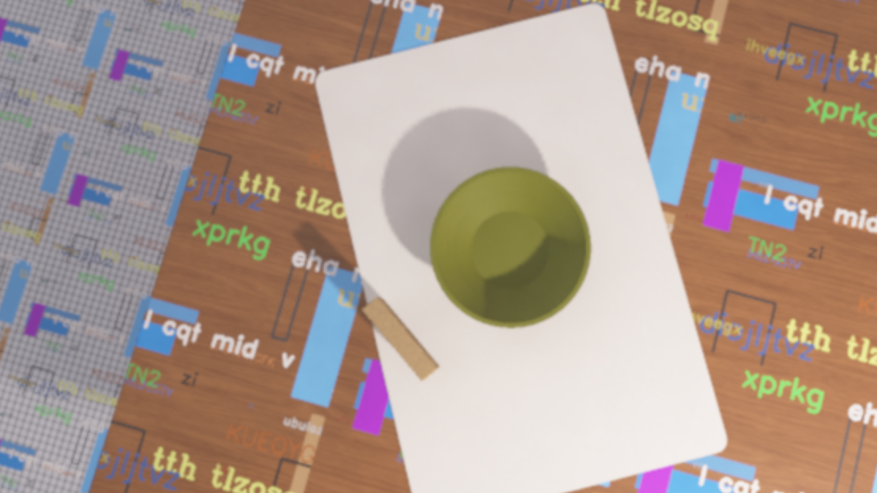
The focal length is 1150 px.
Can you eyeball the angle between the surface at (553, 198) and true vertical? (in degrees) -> 41°
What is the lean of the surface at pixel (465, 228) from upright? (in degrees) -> 43°
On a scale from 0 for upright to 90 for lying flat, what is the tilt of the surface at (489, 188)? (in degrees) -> 41°
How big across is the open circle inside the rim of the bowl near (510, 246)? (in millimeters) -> 131 millimeters
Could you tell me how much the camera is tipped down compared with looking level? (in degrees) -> 84°
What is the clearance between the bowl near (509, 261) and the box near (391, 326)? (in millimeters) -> 44 millimeters
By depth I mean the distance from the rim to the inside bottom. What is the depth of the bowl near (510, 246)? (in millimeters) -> 35 millimeters
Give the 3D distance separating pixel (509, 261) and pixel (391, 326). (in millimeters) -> 126 millimeters
